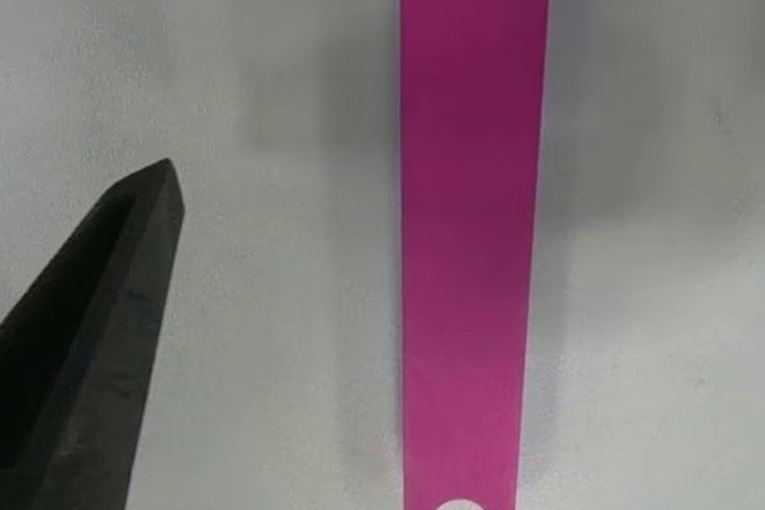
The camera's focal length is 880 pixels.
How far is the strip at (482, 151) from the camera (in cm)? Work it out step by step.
Physical size ≈ 2.0 cm
Endpoints: (401, 148), (539, 154)
Size in pixels = √((539 - 401)² + (154 - 148)²) = 138 px
Depth = focal length × physical size / size in pixels = 880 × 2.0 / 138 = 12.8 cm
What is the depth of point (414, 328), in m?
0.139
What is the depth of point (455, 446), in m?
0.150
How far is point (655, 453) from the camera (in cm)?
16.5
